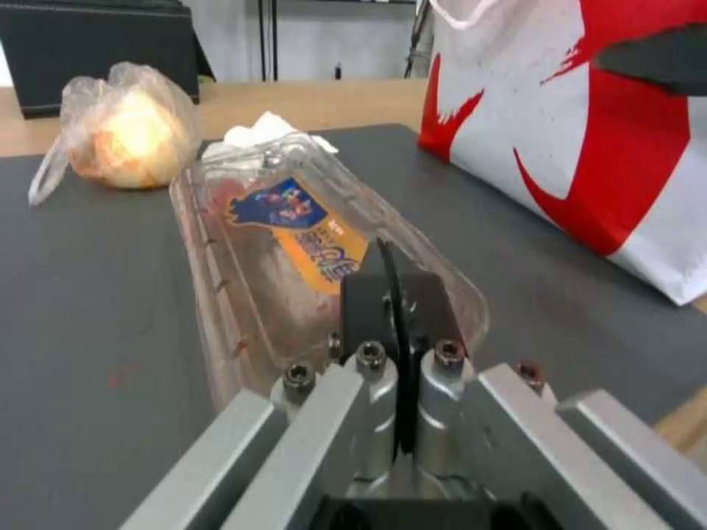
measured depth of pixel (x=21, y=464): 14 cm
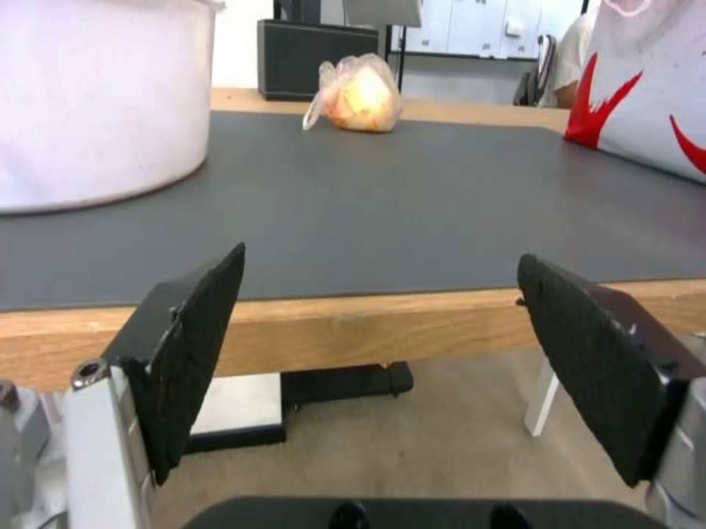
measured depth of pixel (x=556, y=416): 124 cm
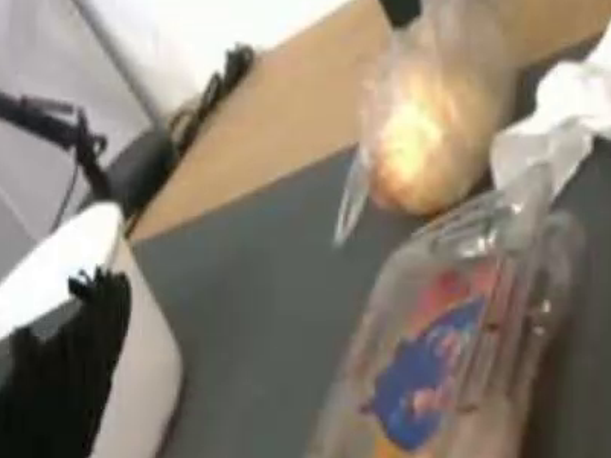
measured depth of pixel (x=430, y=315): 31 cm
